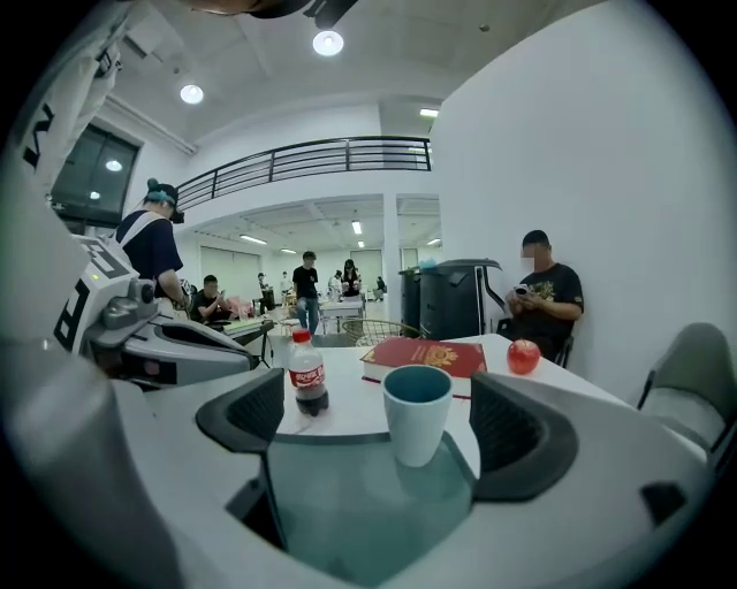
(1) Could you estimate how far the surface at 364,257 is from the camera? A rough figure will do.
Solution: ~5.5 m
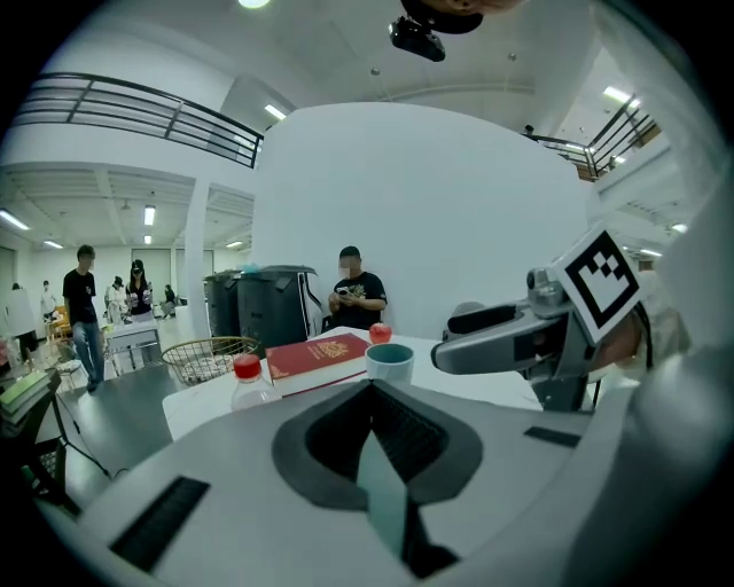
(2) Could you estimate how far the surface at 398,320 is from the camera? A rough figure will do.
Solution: ~1.5 m
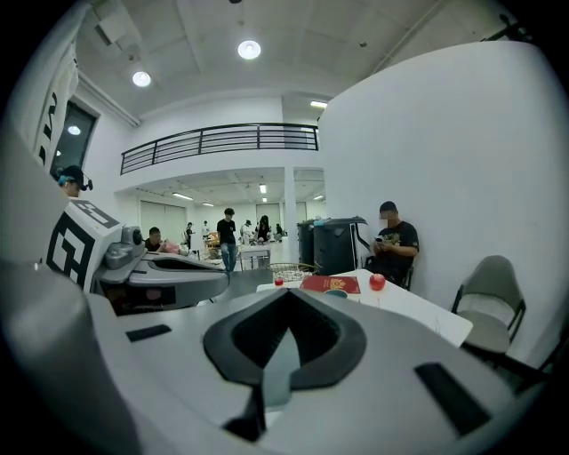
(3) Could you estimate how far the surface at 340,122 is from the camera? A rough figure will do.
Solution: ~2.0 m
